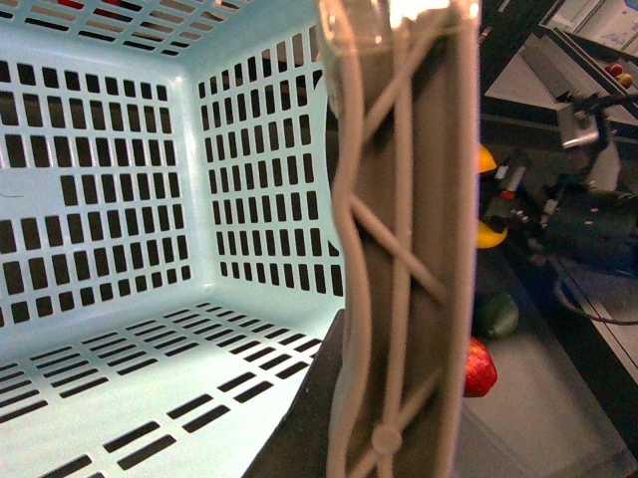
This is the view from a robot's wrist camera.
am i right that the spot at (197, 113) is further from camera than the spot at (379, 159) Yes
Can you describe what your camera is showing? A pale slotted basket fills the left side, with a brown gripper finger in front of it, a few colourful rounded items on a table behind, and a dark robot arm at the right.
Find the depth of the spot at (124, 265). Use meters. 0.318 metres
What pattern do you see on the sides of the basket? The sides have rows of small rectangular slots.
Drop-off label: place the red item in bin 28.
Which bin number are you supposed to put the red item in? Bin 28
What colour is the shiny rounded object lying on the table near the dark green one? It is red.
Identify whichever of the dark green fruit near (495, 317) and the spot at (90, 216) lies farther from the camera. The dark green fruit near (495, 317)
